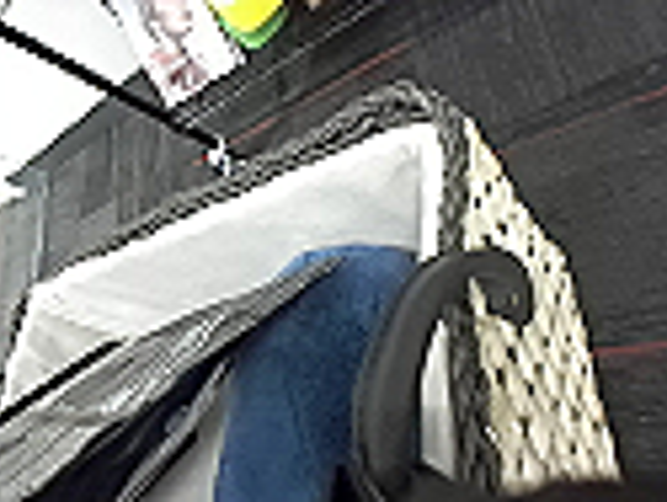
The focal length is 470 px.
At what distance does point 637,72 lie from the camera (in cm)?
69.0

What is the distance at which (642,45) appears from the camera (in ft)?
2.276

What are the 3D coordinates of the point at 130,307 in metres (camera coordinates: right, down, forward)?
(-0.172, 0.047, 0.380)

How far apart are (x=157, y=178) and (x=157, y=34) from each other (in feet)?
1.745

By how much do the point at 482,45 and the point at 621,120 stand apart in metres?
0.264

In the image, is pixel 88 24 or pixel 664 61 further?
pixel 88 24

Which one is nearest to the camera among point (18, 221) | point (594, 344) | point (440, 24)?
point (594, 344)

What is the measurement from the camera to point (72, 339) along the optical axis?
1.275 ft

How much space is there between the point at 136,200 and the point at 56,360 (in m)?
1.059

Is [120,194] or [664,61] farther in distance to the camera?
[120,194]

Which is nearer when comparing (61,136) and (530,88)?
(530,88)

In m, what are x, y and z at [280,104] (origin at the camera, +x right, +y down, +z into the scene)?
(-0.126, -0.342, 1.081)

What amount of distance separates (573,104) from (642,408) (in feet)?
1.414

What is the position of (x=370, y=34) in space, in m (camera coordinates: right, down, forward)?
(0.075, -0.445, 0.973)

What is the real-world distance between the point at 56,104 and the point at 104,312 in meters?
1.309

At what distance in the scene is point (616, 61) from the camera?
0.708m

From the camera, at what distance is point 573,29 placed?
74.9 cm

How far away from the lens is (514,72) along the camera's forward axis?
0.788m

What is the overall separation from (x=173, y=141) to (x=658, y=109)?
1102 mm

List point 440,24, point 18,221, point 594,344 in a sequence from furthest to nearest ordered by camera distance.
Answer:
point 18,221
point 440,24
point 594,344

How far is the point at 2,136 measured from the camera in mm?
1462

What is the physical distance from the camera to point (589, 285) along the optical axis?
2.178ft

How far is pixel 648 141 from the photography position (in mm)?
666
